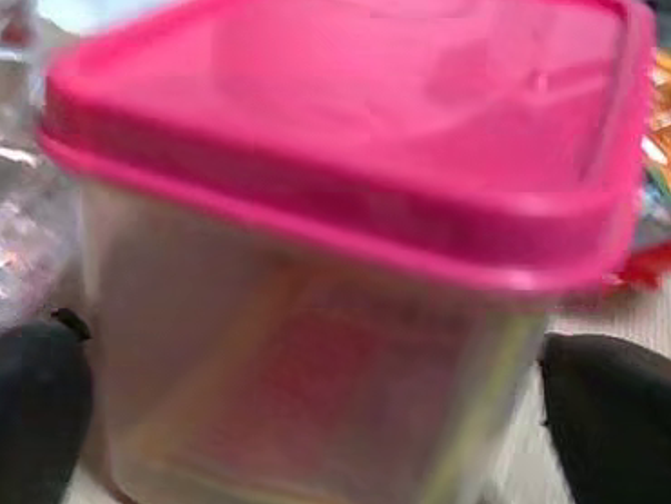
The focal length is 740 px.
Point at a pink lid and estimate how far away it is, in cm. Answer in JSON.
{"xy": [354, 252], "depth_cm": 7.1}
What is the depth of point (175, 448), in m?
0.103
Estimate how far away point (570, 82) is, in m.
0.097
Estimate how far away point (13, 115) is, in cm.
13.4
